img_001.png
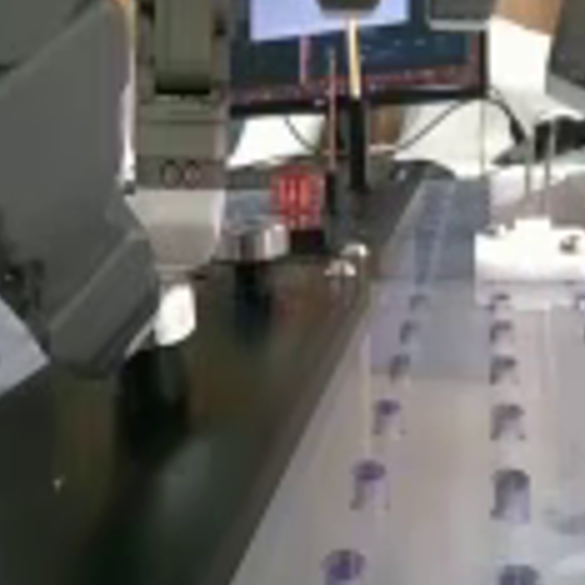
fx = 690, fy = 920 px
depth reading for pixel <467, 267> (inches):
9.6
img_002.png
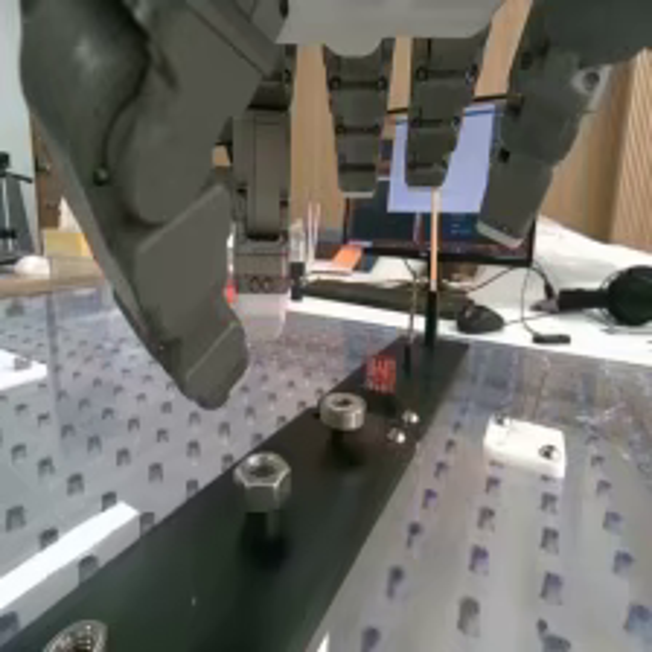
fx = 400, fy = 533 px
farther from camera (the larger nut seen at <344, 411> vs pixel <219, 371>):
larger nut seen at <344, 411>
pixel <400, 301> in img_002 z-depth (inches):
37.8
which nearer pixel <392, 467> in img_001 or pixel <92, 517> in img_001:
pixel <92, 517> in img_001
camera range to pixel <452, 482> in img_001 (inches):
4.8
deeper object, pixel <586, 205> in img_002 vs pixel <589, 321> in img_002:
pixel <586, 205> in img_002
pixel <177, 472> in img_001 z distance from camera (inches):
4.7
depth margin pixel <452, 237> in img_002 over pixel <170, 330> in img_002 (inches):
38.4
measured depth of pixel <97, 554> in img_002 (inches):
5.7
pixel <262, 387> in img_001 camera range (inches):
5.8
